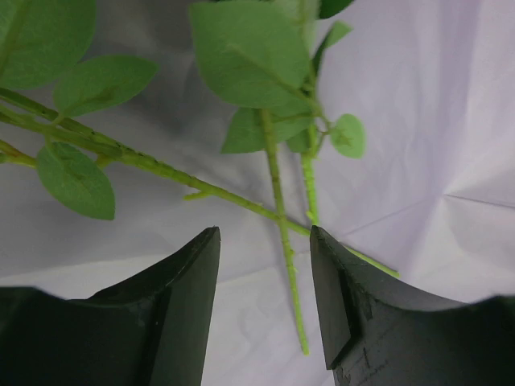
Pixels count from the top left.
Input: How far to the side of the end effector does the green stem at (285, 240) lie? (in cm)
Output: 1.6 to the right
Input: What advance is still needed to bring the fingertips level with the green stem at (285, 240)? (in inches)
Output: 1.5
